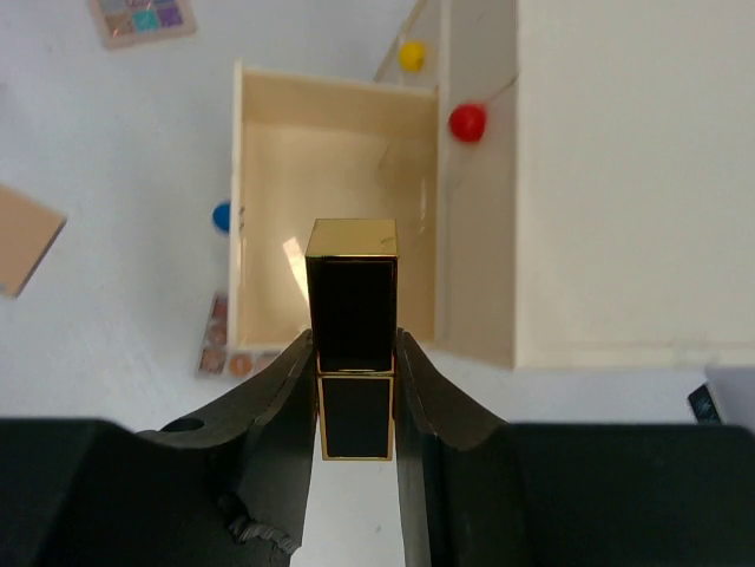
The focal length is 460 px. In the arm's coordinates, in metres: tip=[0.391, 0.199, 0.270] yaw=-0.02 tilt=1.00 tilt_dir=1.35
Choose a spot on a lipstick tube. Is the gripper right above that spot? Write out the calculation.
Lipstick tube: at (352, 295)
Spot straight below the gripper: (358, 341)
Error right in the picture ~ -0.011 m
Error up in the picture ~ 0.012 m
Picture right, in the arm's axes = (cos(yaw), sin(yaw)) = (cos(-0.02), sin(-0.02)) = (1.000, -0.020)
Picture up, in the arm's axes = (-sin(yaw), cos(yaw)) = (0.020, 1.000)
Move = error right * picture right + error up * picture up = -0.011 * (1.000, -0.020) + 0.012 * (0.020, 1.000) = (-0.011, 0.012) m
Target = tip + move = (0.391, 0.199) + (-0.011, 0.012) = (0.380, 0.211) m
Distance to move = sqrt((-0.011)**2 + 0.012**2) = 0.016 m
Lined up (within 0.02 m)? 0.016 < 0.02, so yes
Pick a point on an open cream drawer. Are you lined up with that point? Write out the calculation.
Open cream drawer: at (335, 96)
Spot straight below the gripper: (358, 341)
Error right in the picture ~ 0.014 m (measured in the arm's xy plane; from this camera angle, the point appears left of the landing spot)
Error up in the picture ~ 0.142 m
Picture right, in the arm's axes = (cos(yaw), sin(yaw)) = (cos(-0.02), sin(-0.02)) = (1.000, -0.020)
Picture up, in the arm's axes = (-sin(yaw), cos(yaw)) = (0.020, 1.000)
Move = error right * picture right + error up * picture up = 0.014 * (1.000, -0.020) + 0.142 * (0.020, 1.000) = (0.017, 0.142) m
Target = tip + move = (0.391, 0.199) + (0.017, 0.142) = (0.408, 0.341) m
Distance to move = sqrt(0.017**2 + 0.142**2) = 0.143 m
Lined up (within 0.02 m)? 0.143 >= 0.02, so no
